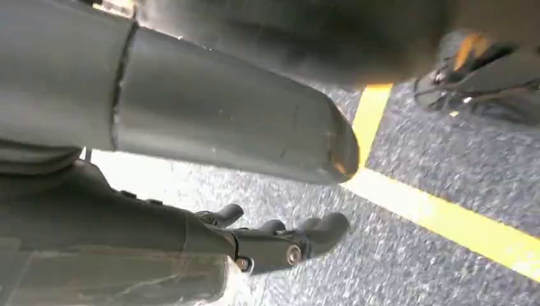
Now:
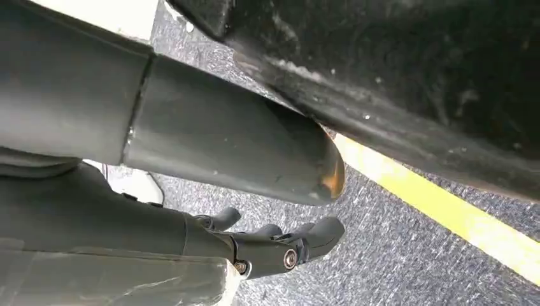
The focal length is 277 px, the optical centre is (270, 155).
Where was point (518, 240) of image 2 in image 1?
out of view
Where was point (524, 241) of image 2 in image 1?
out of view
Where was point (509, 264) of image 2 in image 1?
out of view
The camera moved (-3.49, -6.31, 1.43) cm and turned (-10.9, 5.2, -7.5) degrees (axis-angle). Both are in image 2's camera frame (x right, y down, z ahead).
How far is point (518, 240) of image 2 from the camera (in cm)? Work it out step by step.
In image 1: out of view, so can't triangulate
Depth ≈ 42.7 cm
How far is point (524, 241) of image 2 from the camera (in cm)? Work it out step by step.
In image 1: out of view, so can't triangulate
Depth ≈ 42.3 cm
